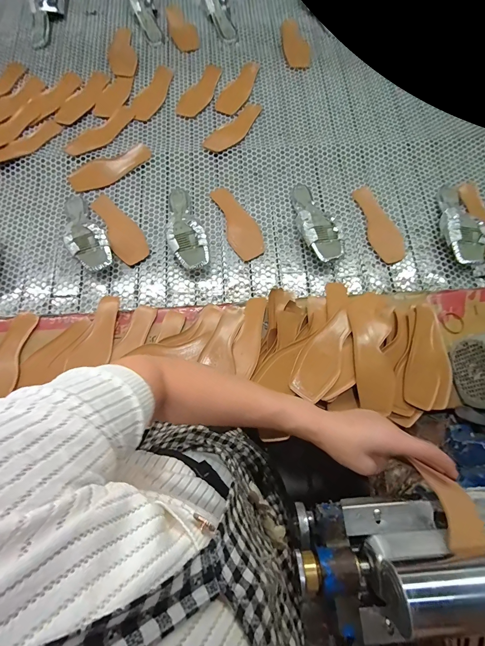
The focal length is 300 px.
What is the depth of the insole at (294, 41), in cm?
92.3
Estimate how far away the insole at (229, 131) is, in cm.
82.3
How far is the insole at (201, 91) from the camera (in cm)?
86.0
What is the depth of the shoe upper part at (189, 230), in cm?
70.9
